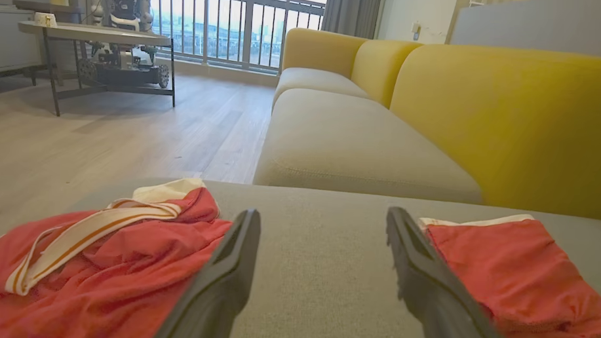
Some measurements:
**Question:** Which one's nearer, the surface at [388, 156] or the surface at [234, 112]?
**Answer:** The surface at [388, 156].

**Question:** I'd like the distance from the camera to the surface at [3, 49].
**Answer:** Roughly 2.11 m.

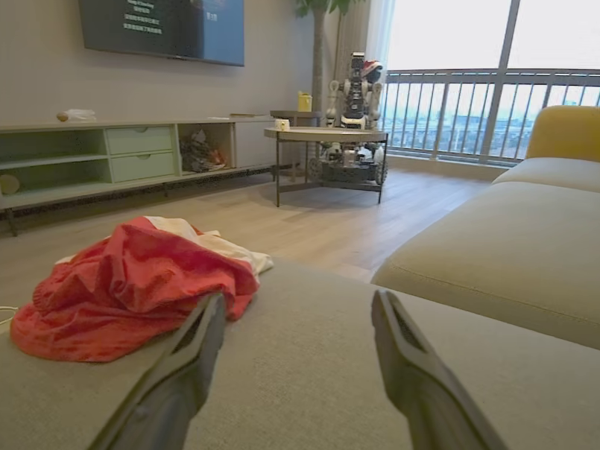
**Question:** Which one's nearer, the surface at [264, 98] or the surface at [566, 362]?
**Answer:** The surface at [566, 362].

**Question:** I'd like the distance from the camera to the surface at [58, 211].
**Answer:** Roughly 2.20 m.

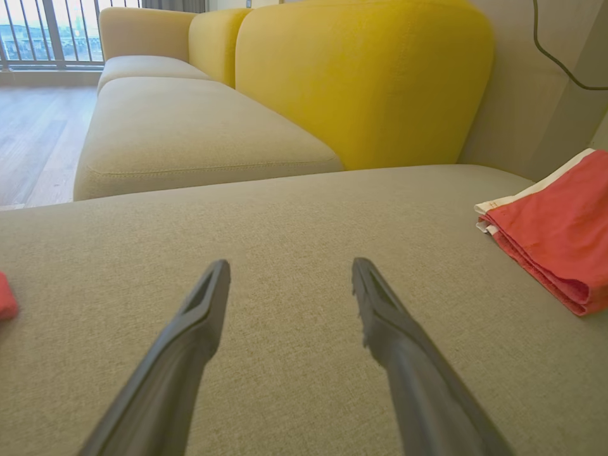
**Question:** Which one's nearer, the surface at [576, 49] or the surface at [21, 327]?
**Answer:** The surface at [21, 327].

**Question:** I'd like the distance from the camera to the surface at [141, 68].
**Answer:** Roughly 1.62 m.

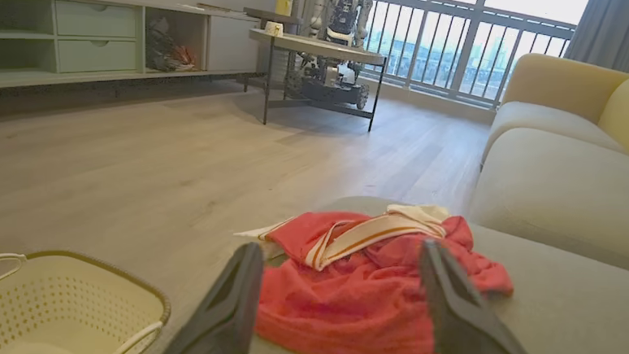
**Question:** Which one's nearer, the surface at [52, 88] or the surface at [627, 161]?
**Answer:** The surface at [627, 161].

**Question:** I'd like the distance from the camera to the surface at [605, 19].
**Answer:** Roughly 3.15 m.

